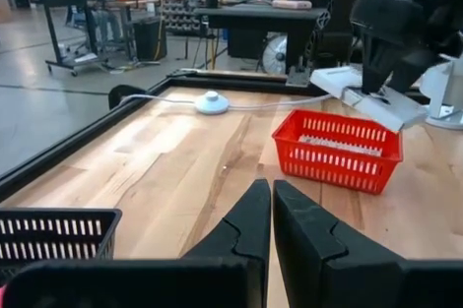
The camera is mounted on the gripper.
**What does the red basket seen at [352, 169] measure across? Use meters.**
0.157 m

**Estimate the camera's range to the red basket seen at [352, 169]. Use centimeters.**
40.3 cm

